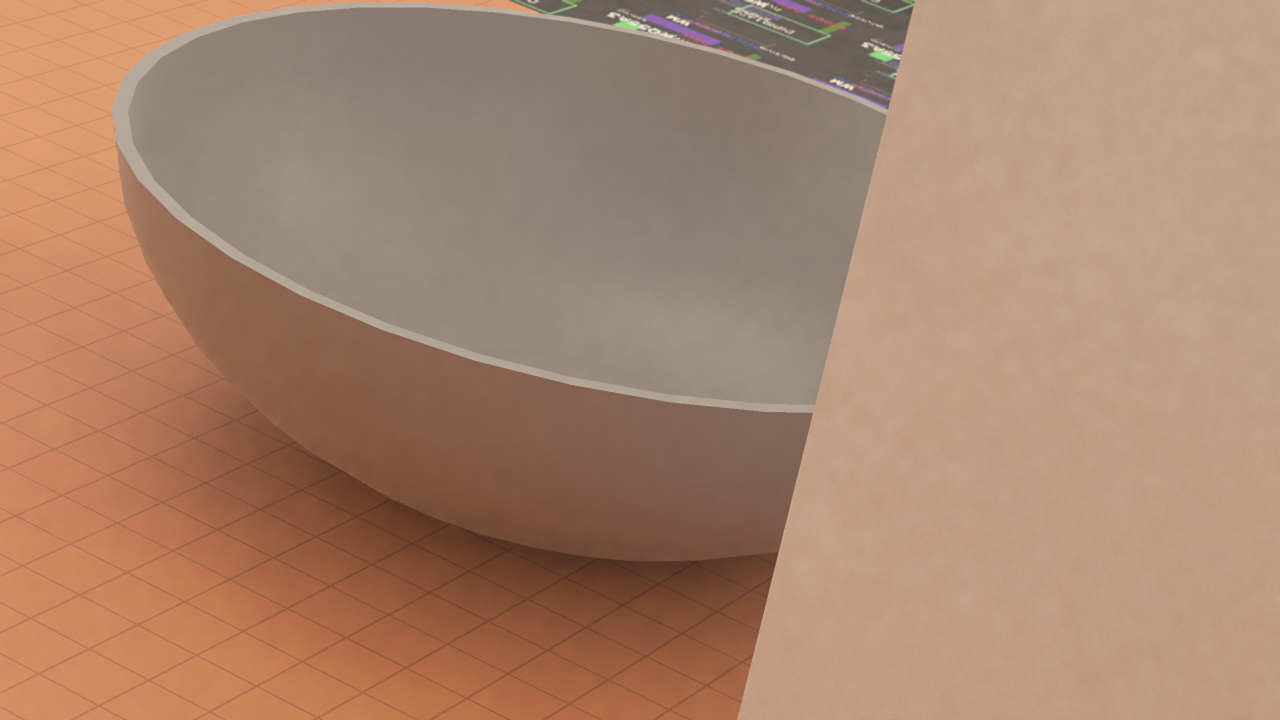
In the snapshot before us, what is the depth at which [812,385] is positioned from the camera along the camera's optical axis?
0.70 metres

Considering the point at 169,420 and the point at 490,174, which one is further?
the point at 490,174

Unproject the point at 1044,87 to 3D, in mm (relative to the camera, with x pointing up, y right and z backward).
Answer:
(32, 48, -410)

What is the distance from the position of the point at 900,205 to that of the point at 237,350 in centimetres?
19.8

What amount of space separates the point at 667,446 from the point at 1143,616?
0.18 metres

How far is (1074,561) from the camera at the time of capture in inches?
16.34

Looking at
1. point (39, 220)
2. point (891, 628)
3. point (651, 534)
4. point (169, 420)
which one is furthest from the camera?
point (39, 220)

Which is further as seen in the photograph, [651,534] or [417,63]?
[417,63]

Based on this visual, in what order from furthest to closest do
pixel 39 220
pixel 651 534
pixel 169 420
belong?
1. pixel 39 220
2. pixel 169 420
3. pixel 651 534

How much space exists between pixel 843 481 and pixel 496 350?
26.5cm

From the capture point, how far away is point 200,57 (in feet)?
2.24

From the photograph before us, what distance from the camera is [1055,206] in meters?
0.41

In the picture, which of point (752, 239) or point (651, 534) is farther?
point (752, 239)

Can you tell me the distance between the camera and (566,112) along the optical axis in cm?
73.7

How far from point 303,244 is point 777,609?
0.861ft

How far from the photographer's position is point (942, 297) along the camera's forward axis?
1.402 ft

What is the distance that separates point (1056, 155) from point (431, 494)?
0.21 metres

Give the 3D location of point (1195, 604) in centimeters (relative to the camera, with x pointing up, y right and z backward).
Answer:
(-2.8, 6.4, -40.1)

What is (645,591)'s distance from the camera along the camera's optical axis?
63.0cm

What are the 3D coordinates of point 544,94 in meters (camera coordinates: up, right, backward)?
(0.056, -0.020, -0.736)

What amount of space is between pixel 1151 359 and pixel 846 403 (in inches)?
2.08

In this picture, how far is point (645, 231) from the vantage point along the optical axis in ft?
2.40

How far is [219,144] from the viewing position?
0.69 m
